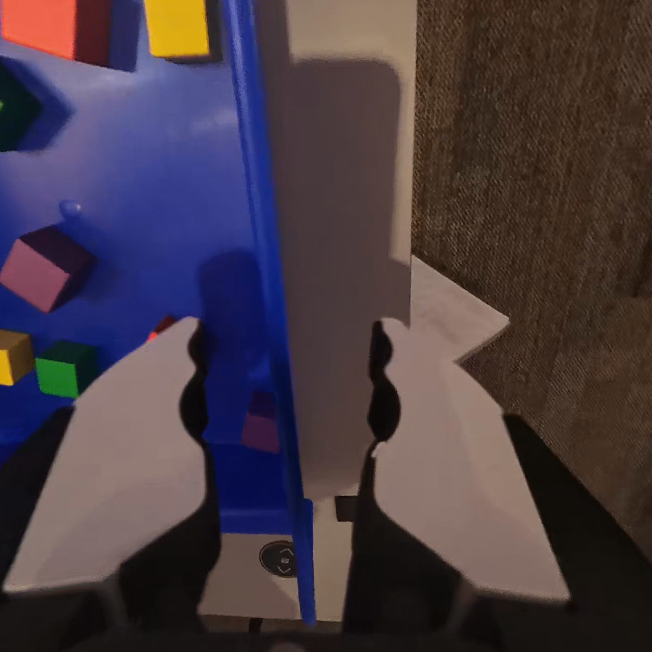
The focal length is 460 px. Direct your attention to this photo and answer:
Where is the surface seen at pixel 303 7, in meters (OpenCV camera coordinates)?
(-0.009, -0.114, 0.173)

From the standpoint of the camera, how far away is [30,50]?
17.7 centimetres

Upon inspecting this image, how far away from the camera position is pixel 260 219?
10.3 centimetres

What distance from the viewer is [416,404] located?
0.311ft

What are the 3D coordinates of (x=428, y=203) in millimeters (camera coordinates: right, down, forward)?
(192, -230, 915)

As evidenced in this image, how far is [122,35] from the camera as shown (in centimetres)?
17.5

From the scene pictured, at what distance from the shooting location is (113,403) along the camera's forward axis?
0.09m

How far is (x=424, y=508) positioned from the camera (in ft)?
0.23

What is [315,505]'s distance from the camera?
0.27 metres

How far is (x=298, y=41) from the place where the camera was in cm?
17.7

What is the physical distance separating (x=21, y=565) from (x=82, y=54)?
0.17 metres

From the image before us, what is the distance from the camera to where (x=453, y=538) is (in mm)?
67

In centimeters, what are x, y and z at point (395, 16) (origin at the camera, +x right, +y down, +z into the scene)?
(2.4, -10.9, 17.4)

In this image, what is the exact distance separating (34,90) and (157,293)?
0.306 feet

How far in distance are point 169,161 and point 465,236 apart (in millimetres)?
825
